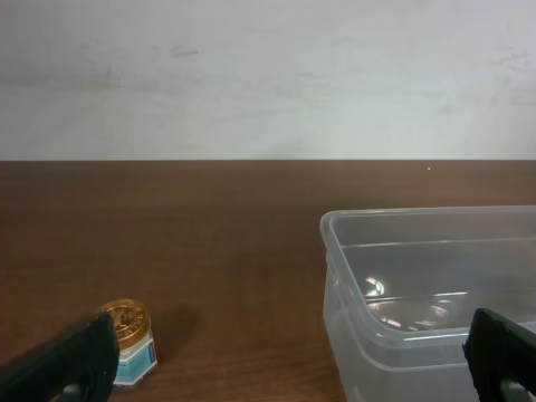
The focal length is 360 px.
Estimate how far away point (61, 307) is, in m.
0.316
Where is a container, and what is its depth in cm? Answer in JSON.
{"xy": [427, 264], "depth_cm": 33.2}
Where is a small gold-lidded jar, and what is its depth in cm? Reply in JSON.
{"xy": [127, 310], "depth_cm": 24.9}
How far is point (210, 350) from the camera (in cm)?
29.0
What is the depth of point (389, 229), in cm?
30.4
